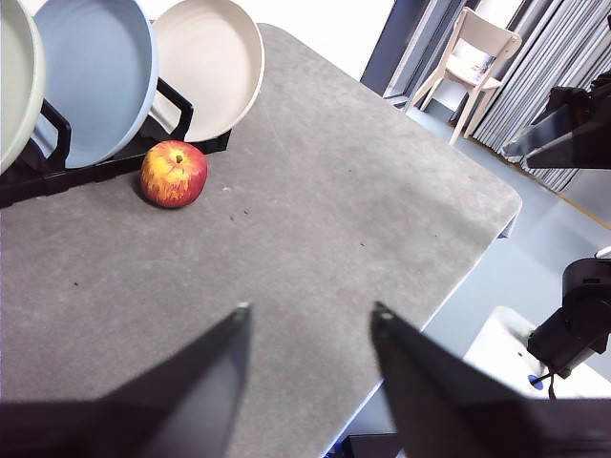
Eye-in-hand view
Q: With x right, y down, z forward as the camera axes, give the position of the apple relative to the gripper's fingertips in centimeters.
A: (-14.9, -9.4, 33.8)
